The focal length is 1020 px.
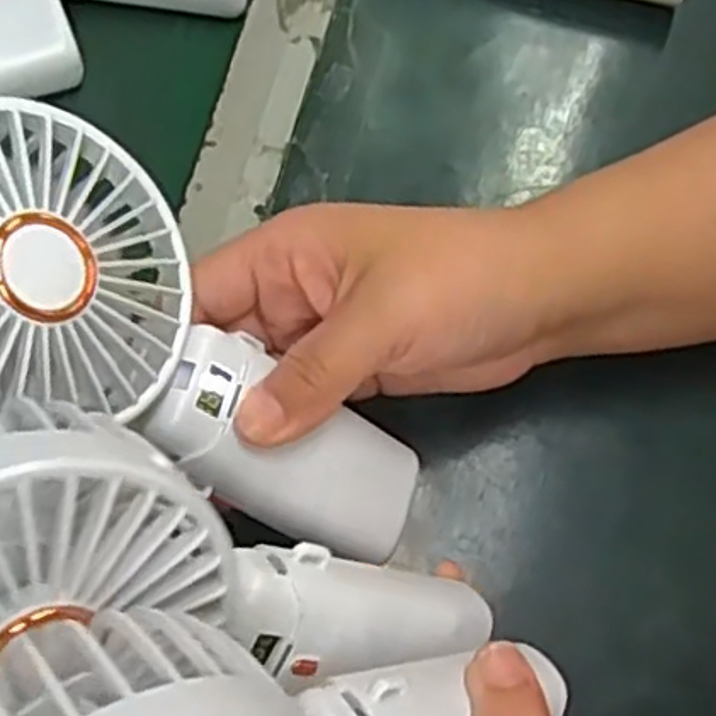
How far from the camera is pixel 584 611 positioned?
14.08 inches

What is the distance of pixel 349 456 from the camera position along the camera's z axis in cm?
31.9

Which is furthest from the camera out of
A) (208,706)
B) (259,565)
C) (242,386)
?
(242,386)

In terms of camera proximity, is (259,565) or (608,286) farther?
(608,286)

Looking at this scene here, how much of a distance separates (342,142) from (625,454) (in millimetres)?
164

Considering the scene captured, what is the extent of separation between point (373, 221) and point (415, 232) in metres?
0.014

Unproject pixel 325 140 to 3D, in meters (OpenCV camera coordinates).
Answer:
(-0.013, -0.086, 0.413)

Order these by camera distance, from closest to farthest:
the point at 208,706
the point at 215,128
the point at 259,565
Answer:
the point at 208,706
the point at 259,565
the point at 215,128

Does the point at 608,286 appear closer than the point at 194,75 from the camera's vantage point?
Yes

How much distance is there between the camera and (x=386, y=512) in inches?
12.66

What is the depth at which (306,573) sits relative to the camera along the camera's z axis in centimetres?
25.7

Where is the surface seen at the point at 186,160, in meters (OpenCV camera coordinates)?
(-0.074, -0.084, 0.446)

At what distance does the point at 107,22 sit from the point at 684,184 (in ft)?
0.827

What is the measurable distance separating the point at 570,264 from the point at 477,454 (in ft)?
0.302

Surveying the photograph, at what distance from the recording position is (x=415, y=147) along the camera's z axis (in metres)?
0.413

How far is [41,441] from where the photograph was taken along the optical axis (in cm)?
19.7

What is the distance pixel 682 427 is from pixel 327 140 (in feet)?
0.584

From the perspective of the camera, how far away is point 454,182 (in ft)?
1.347

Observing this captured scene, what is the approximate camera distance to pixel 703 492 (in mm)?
378

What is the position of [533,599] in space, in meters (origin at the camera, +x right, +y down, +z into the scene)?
(0.062, 0.086, 0.358)

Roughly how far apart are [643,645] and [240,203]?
0.745ft

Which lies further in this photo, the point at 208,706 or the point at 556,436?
the point at 556,436

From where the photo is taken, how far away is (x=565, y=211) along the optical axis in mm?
322
